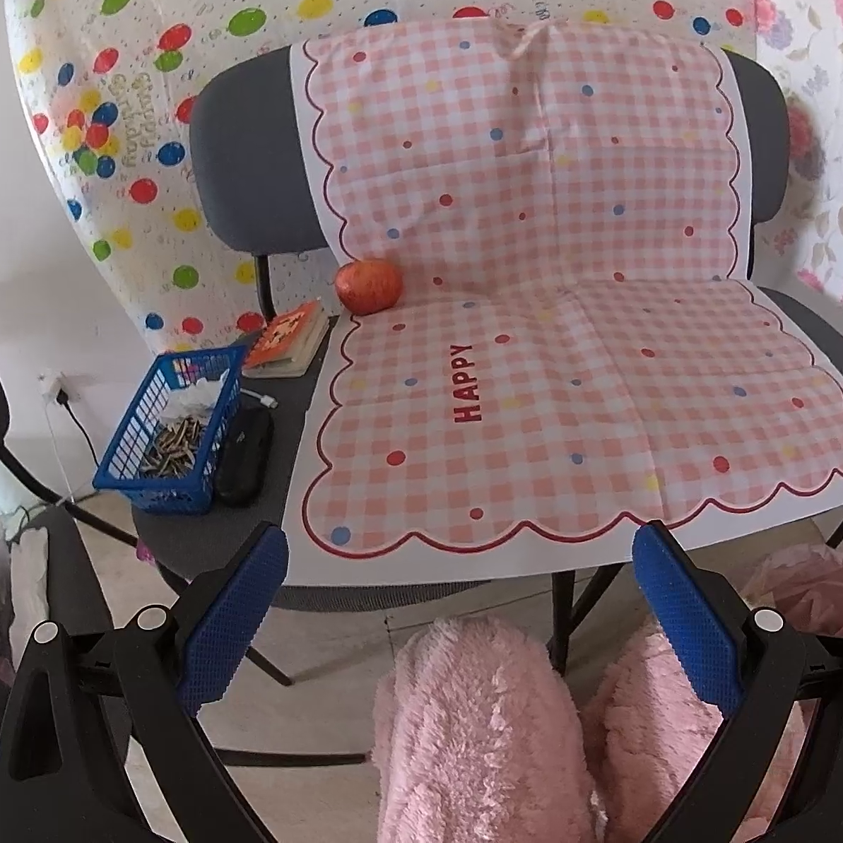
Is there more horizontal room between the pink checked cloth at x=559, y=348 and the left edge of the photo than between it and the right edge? yes
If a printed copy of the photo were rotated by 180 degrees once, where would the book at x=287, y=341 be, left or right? right
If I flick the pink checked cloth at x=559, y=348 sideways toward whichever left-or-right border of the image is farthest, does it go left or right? left
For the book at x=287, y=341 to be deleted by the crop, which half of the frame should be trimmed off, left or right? left
